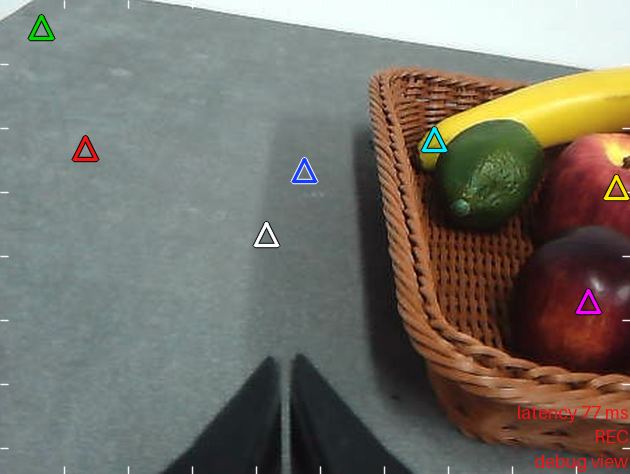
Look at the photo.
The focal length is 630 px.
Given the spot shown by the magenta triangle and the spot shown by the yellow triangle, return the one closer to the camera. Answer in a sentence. Of the two, the spot shown by the magenta triangle and the spot shown by the yellow triangle, the one nearest the camera is the spot shown by the magenta triangle.
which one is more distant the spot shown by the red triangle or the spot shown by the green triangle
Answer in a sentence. In terms of distance to the camera, between the spot shown by the red triangle and the spot shown by the green triangle the larger belongs to the spot shown by the green triangle.
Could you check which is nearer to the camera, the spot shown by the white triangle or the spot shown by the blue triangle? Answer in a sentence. From the camera's viewpoint, the closer of the spot shown by the white triangle and the spot shown by the blue triangle is the spot shown by the white triangle.
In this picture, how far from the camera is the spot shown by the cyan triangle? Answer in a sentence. From the viewpoint of this photo, the spot shown by the cyan triangle is 415 millimeters away.
